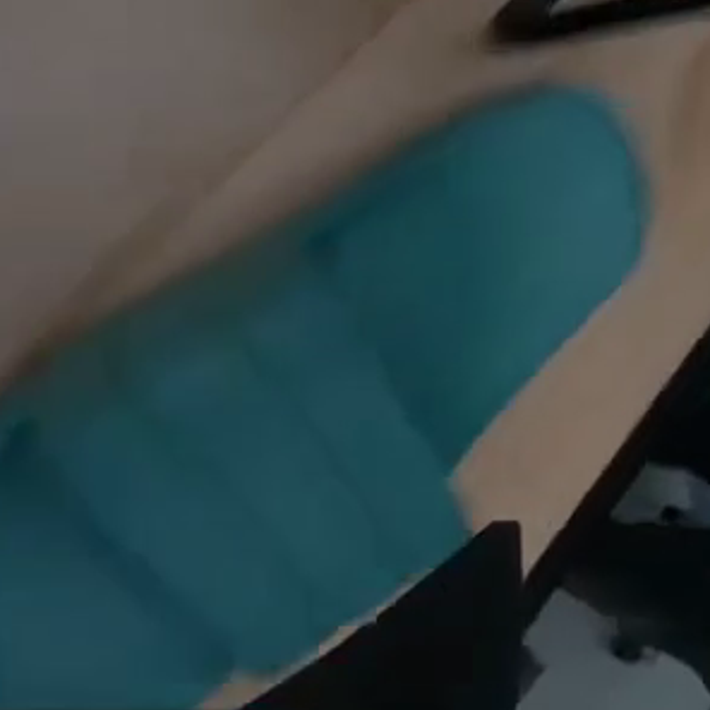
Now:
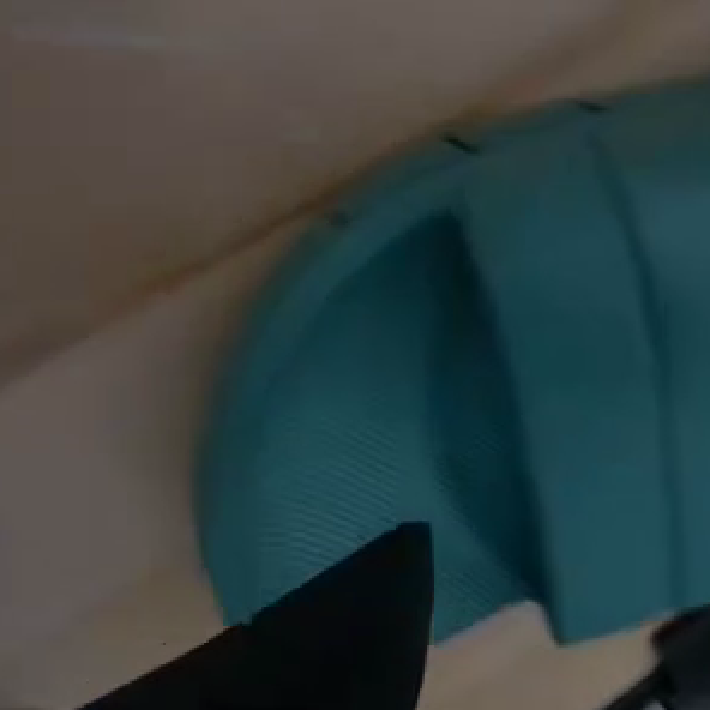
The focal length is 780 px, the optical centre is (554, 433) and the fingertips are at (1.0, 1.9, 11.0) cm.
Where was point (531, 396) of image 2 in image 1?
[126, 528]
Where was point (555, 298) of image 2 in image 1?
[113, 457]
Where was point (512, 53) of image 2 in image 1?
[60, 291]
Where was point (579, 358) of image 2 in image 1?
[149, 490]
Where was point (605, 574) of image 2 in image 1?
[259, 625]
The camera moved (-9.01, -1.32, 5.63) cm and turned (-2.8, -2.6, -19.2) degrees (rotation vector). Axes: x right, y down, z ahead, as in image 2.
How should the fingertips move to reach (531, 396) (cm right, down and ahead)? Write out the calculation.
In image 1: (126, 528)
Lens distortion: small
With the camera's turn undone = (126, 528) rotated by (2.8, 2.6, 19.2) degrees = (170, 352)
Disparity in x = 170 - 531 = -361 px
Pixels from centre = 170 - 554 = -384 px
Depth = (focal length · move right - pixels from centre · move ahead) / disparity = (780 · (-9.01) - (-384) · 5.63) / (-361) = (-7027.8 - (-2161.92)) / (-361) = -4865.88 / (-361) = 13.5 cm
Right of the camera = (x - centre x) · depth / focal length = (531 - 554) · 13.5 / 780 = -0.4 cm
Down from the camera = (y - centre y) · depth / focal length = (396 - 433) · 13.5 / 780 = -0.6 cm
From the fingertips = (right, down, depth) - fingertips = (-0.4, -0.6, 13.5) - (1.0, 1.9, 11.0) = (-1.4, -2.5, 2.5) cm
Is that point where the fingertips would close? no
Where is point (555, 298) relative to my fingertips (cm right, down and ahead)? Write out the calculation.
In image 1: (113, 457)
Lens distortion: small
With the camera's turn undone = (113, 457) rotated by (2.8, 2.6, 19.2) degrees = (179, 282)
Disparity in x = 179 - 555 = -376 px
Pixels from centre = 179 - 554 = -375 px
Depth = (focal length · move right - pixels from centre · move ahead) / disparity = (780 · (-9.01) - (-375) · 5.63) / (-376) = (-7027.8 - (-2111.25)) / (-376) = -4916.55 / (-376) = 13.1 cm
Right of the camera = (x - centre x) · depth / focal length = (555 - 554) · 13.1 / 780 = 0.0 cm
Down from the camera = (y - centre y) · depth / focal length = (298 - 433) · 13.1 / 780 = -2.3 cm
From the fingertips = (right, down, depth) - fingertips = (0.0, -2.3, 13.1) - (1.0, 1.9, 11.0) = (-1.0, -4.2, 2.1) cm
Is that point where the fingertips would close? no
